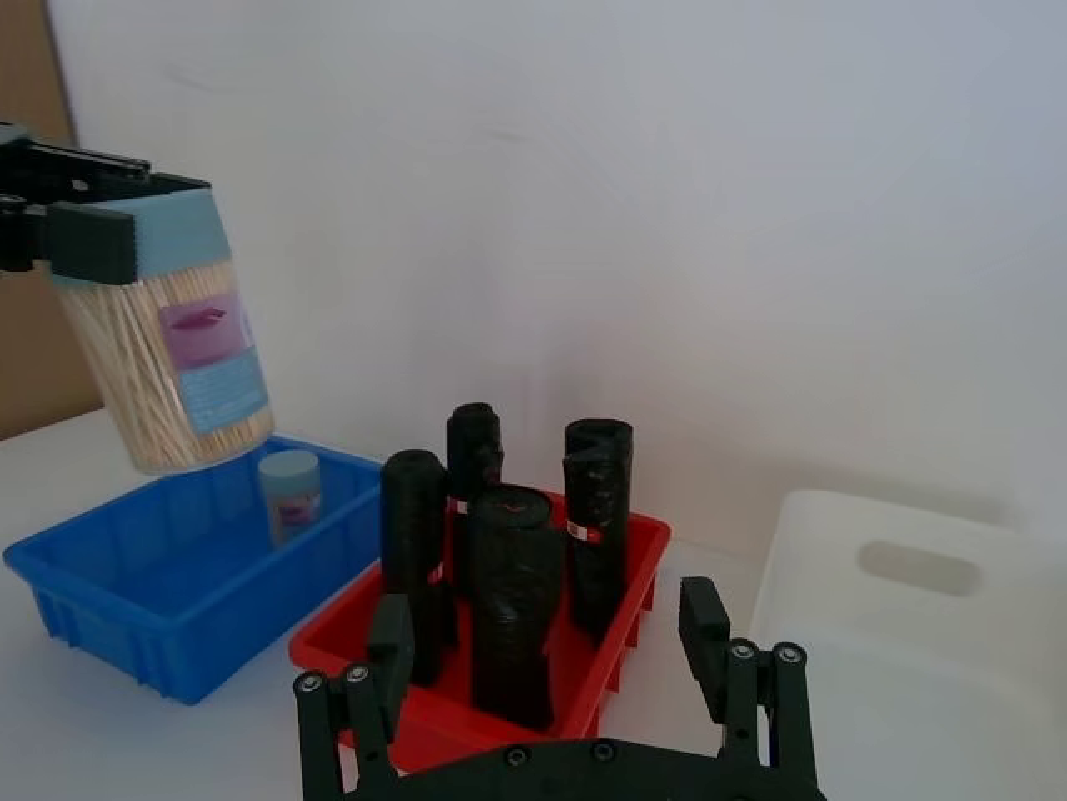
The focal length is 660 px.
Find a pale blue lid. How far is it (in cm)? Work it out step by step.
Pixel: (287, 471)
Edges: (259, 476), (317, 469)
Apparent size = √((317 − 259)² + (476 − 469)²) = 58 px
Real size ≈ 4.7 cm
Depth = focal length × real size ÷ apparent size = 660 × 4.7 ÷ 58 = 53.5 cm
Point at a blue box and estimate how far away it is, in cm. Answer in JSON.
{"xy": [164, 583], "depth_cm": 53.4}
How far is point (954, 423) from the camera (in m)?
0.48
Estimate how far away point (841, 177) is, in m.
0.47
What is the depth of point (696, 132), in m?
0.50
